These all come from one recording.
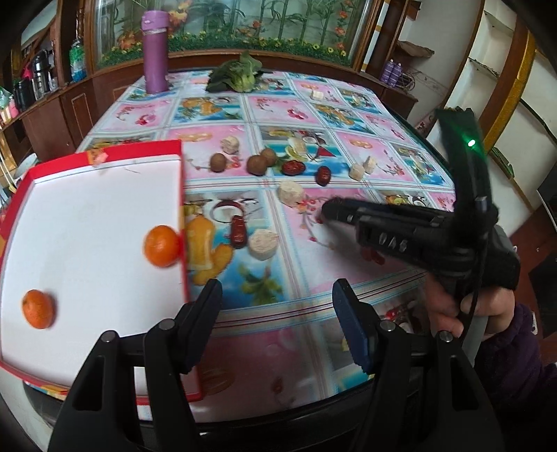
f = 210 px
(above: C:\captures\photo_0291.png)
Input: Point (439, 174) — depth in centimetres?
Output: 39.0 centimetres
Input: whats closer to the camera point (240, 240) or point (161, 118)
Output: Point (240, 240)
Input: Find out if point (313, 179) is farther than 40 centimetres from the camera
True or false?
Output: False
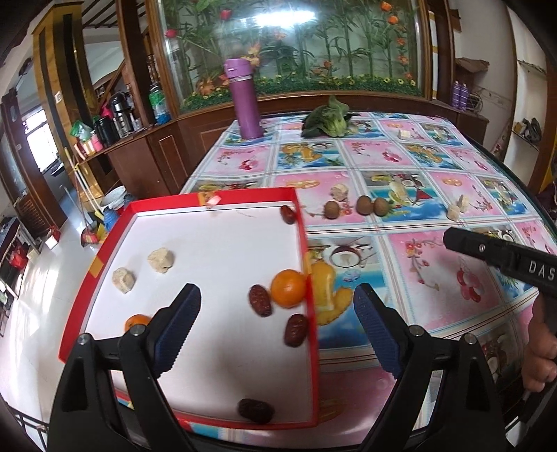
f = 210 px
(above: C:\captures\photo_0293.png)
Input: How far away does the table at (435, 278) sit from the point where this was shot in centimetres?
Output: 17.9 centimetres
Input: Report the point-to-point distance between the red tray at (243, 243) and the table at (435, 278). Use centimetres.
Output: 22.2 centimetres
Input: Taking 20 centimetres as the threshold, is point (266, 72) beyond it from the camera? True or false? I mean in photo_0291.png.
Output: True
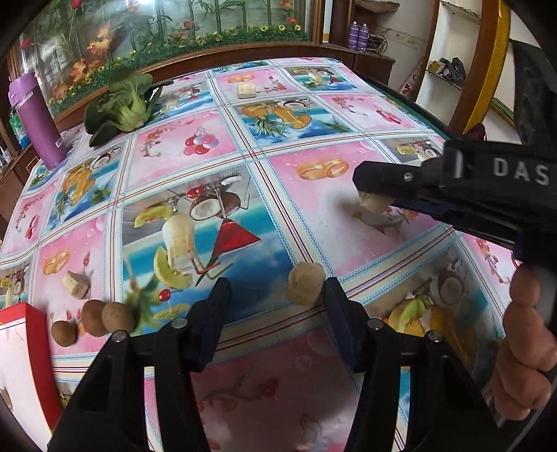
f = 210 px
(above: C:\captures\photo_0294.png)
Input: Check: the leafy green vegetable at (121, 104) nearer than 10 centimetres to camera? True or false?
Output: False
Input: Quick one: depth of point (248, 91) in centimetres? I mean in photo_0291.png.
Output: 41.1 centimetres
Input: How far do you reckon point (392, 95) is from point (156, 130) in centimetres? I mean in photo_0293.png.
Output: 159.8 centimetres
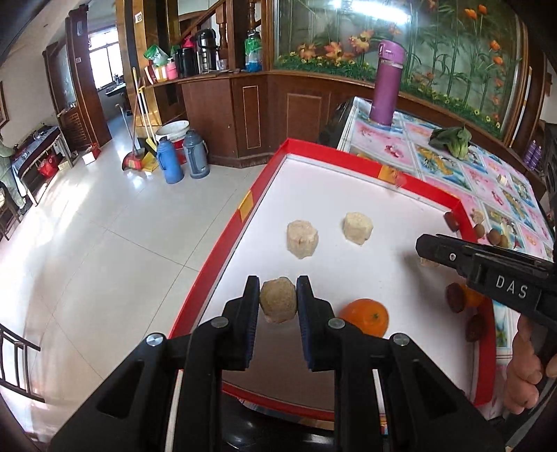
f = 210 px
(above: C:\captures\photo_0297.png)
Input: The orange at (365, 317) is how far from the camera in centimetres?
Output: 11.4 centimetres
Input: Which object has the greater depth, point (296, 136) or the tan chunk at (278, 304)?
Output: Point (296, 136)
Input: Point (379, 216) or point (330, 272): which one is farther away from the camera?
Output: Point (379, 216)
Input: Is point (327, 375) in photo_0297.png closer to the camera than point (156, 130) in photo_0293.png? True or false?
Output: True
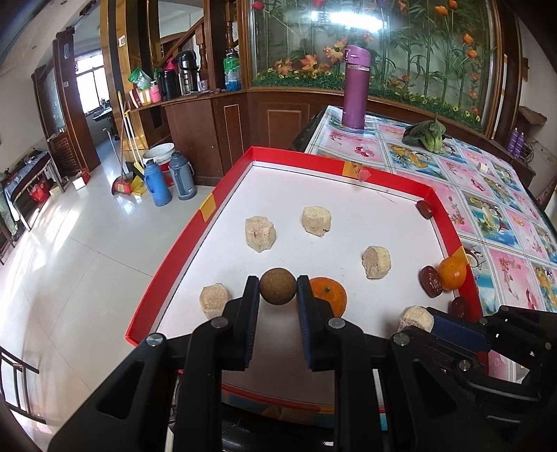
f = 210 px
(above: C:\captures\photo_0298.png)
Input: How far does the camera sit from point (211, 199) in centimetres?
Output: 19.7 centimetres
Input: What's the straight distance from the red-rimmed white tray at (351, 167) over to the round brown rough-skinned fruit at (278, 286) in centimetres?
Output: 20.9 centimetres
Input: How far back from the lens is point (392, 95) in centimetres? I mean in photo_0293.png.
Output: 106.6 centimetres
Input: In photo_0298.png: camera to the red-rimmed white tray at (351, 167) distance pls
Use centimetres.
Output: 25.9 centimetres
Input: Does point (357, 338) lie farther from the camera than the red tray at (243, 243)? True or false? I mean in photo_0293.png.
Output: False
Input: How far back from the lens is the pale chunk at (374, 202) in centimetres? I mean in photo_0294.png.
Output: 11.8 centimetres
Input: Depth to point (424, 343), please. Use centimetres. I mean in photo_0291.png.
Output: 6.0 centimetres
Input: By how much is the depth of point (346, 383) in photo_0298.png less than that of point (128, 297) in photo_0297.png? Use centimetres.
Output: 84.4 centimetres
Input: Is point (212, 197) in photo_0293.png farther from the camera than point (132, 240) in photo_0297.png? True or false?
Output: False
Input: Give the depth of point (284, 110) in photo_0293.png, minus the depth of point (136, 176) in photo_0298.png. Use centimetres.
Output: -53.0 centimetres
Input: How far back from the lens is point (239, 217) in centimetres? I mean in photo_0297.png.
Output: 17.4 centimetres
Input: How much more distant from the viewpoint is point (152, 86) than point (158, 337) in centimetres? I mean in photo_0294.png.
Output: 18.0 centimetres
